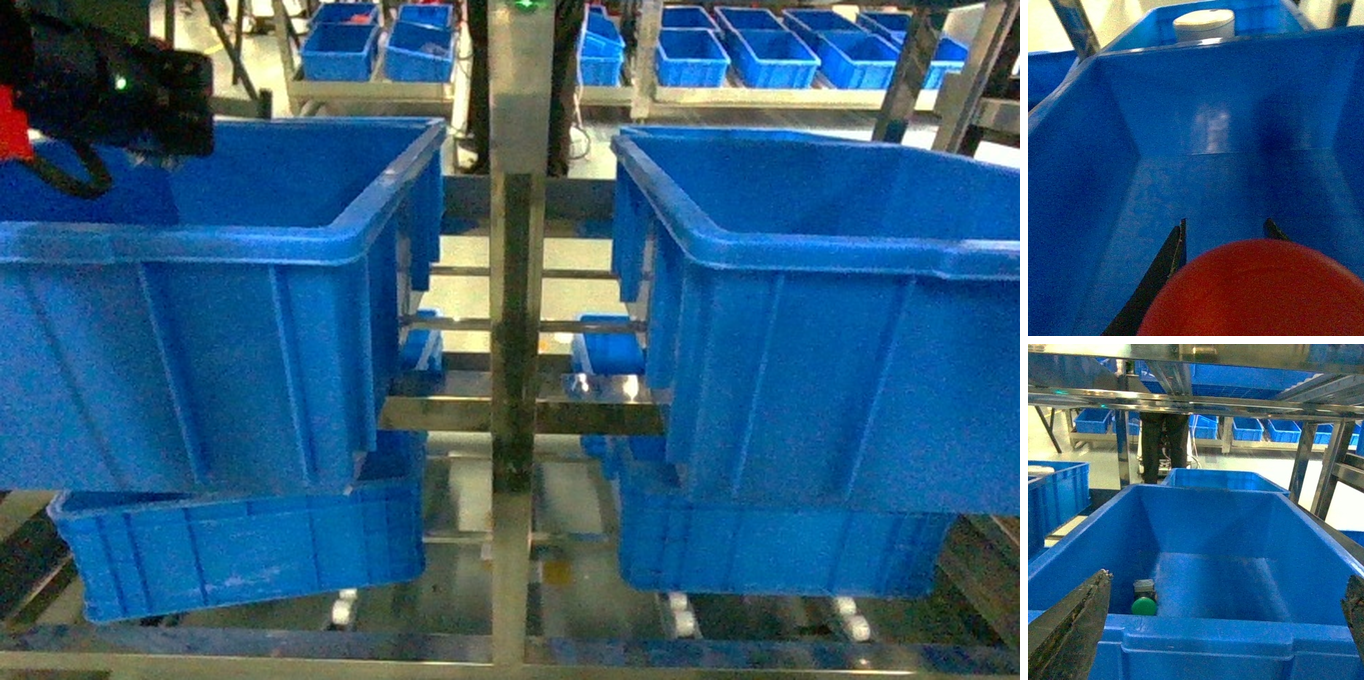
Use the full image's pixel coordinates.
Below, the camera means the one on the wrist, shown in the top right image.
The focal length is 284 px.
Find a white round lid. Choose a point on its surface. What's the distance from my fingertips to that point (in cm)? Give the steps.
Where the fingertips would meet: at (1222, 238), depth ≈ 10.0 cm
White round lid: at (1204, 23), depth ≈ 62.7 cm
Forward = object depth − fingertip depth = 62.7 − 10.0 = 52.7 cm
Right of the fingertips ≈ 0.6 cm
Down from the fingertips ≈ -36.2 cm
Distance = √(forward² + right² + down²) = √(52.7² + 0.6² + (-36.2)²) = 63.9 cm
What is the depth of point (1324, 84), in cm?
35.3
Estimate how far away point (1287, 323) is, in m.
0.062
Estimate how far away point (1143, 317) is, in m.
0.063
